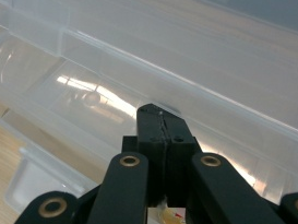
The box near 40,81 is at a depth of 33 cm.
The picture puts the surface at 241,182 at a depth of 7 cm.
From where the picture was taken, the surface at 3,120 is about 29 cm away.
